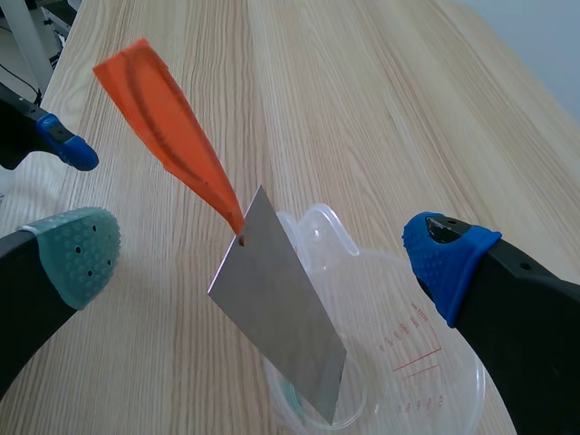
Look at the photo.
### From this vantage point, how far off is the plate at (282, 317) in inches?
5.7 inches

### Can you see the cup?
yep

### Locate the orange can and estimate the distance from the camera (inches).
I'd need a view that shows the orange can, and this one doesn't.

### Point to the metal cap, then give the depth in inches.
This image doesn't seem to have a metal cap in it.

